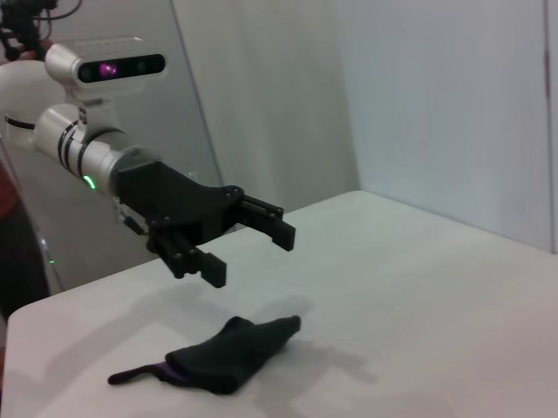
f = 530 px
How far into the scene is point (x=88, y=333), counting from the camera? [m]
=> 0.621 meters.
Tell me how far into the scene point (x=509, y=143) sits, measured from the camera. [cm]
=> 60.2 centimeters.
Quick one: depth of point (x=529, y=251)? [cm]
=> 61.4 centimeters.
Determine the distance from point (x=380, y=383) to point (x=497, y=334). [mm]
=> 123 millimeters.
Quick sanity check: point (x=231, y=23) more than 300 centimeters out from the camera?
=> No.
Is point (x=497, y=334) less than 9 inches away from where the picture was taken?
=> No.
